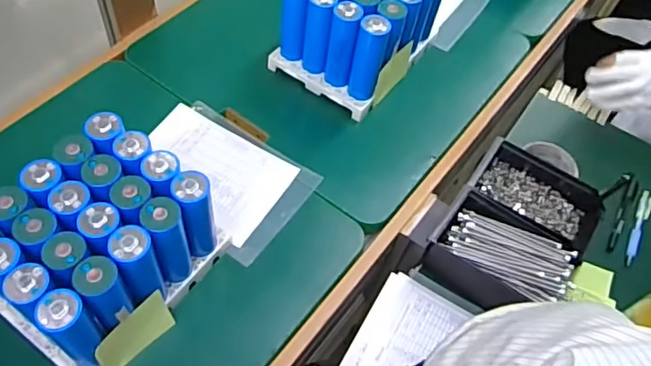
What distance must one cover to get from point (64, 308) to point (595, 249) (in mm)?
701

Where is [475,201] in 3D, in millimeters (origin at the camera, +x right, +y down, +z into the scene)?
(197, 24, 724)

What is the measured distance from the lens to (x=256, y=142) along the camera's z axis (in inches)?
30.57

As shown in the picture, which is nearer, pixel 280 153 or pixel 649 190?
pixel 280 153

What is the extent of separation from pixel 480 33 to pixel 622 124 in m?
0.378

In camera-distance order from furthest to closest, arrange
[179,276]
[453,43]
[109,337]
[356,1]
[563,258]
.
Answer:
[453,43], [356,1], [563,258], [179,276], [109,337]

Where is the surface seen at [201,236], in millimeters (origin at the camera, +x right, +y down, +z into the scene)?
(-145, 62, 615)

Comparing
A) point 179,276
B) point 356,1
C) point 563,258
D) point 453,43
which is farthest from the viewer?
point 453,43

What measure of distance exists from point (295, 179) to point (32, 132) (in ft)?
1.256

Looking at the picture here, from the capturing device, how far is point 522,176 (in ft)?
2.591

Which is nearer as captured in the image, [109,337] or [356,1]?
[109,337]

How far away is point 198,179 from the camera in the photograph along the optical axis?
0.543m

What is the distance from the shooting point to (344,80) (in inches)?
31.74

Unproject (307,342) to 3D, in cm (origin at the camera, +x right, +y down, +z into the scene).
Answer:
(-2.2, 18.6, 61.7)

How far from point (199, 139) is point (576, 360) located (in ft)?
1.882

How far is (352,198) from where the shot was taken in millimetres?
736

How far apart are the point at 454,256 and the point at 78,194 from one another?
44.3 cm

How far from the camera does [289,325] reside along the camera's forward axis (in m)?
0.642

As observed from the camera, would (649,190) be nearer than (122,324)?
No

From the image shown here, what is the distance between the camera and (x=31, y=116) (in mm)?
757

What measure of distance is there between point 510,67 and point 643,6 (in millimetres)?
925

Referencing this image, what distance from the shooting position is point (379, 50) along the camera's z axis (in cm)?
74.0

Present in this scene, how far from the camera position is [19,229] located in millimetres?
493
